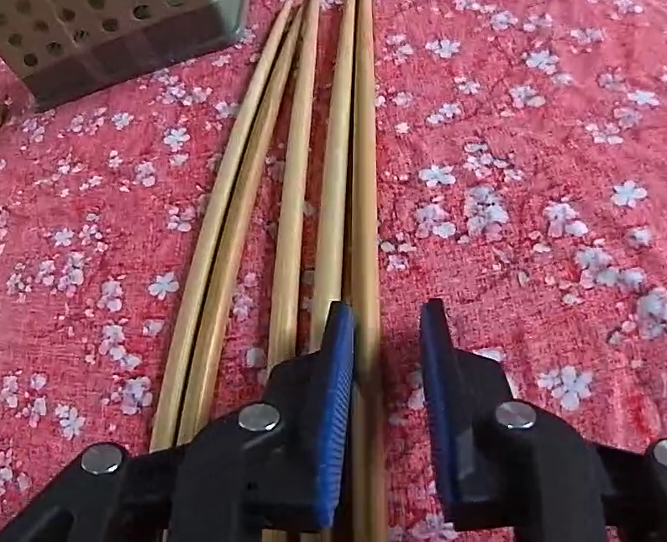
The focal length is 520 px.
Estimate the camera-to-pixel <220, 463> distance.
Around 7.4 centimeters.

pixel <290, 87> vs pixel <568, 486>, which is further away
It would be pixel <290, 87>.

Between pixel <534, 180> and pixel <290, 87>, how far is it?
My estimate is 10.3 centimeters.

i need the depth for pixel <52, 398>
Maybe 15.6 centimeters.

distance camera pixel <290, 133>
Pixel <290, 133> sits about 17.4 centimeters away.

